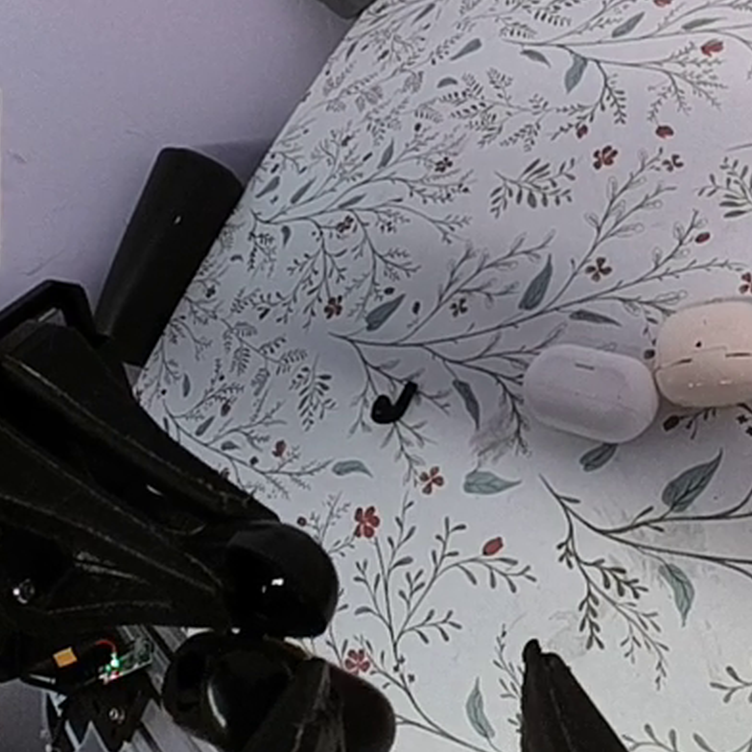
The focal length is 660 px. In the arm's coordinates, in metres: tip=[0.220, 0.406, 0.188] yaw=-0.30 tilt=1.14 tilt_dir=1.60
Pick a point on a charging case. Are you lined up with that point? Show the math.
Charging case: pixel (586, 392)
Spot straight below the gripper: (700, 691)
Error right in the image ≈ -0.022 m
Error up in the image ≈ 0.130 m
Image right, in the arm's axes = (cos(yaw), sin(yaw)) = (cos(-0.30), sin(-0.30)) = (0.955, -0.296)
Image up, in the arm's axes = (-sin(yaw), cos(yaw)) = (0.296, 0.955)
Move = error right · image right + error up · image up = -0.022 · (0.955, -0.296) + 0.130 · (0.296, 0.955) = (0.017, 0.131) m
Goal = tip + move = (0.220, 0.406) + (0.017, 0.131) = (0.237, 0.537) m
Length of the move = √(0.017² + 0.131²) = 0.132 m
Lined up (within 0.02 m)? 0.132 ≥ 0.02, so no
